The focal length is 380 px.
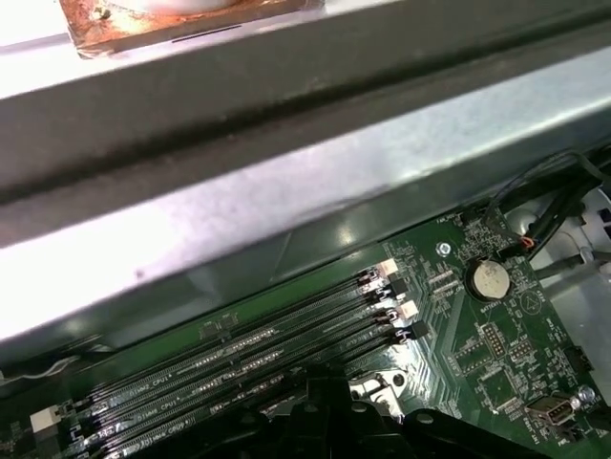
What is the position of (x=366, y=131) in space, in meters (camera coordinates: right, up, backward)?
(0.006, 0.010, -0.036)

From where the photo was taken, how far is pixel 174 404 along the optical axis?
6.26 inches

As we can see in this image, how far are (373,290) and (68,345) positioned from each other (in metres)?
0.13

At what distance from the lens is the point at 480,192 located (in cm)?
19.7

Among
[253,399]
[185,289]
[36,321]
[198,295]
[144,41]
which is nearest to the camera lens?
[36,321]

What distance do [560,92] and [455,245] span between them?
0.17 m

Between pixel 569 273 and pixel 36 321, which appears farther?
pixel 569 273

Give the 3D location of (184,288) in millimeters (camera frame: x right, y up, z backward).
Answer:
(-36, -17, -115)

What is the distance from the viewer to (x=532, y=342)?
0.631 feet

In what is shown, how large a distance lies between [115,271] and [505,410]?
20.6 centimetres

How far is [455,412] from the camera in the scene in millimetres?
178

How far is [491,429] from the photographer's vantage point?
0.18m

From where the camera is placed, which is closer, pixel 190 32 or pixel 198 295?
pixel 198 295

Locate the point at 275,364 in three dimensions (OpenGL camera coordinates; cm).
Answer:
(-1.3, -5.9, -16.9)

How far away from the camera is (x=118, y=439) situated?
15.2cm

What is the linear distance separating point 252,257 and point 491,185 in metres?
0.14

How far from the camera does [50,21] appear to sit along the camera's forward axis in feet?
0.71

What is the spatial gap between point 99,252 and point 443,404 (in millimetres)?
193

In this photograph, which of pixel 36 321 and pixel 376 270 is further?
pixel 376 270

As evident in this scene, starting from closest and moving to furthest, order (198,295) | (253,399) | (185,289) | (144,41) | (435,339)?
(185,289)
(198,295)
(253,399)
(435,339)
(144,41)

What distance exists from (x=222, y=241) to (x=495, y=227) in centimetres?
20.5

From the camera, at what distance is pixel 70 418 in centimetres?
14.3

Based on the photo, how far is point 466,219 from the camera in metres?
0.20
